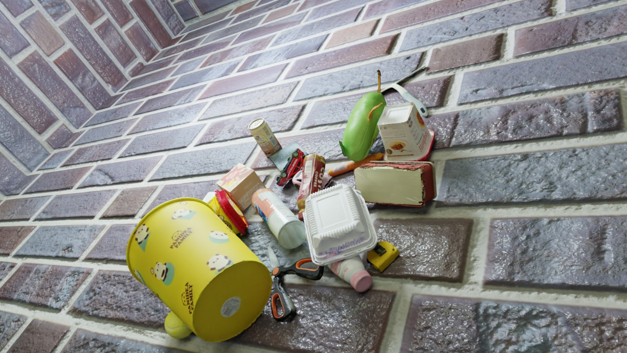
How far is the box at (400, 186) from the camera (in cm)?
97.4
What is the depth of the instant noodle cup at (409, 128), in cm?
107.8
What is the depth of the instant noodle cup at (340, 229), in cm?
91.7
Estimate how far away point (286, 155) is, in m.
1.33
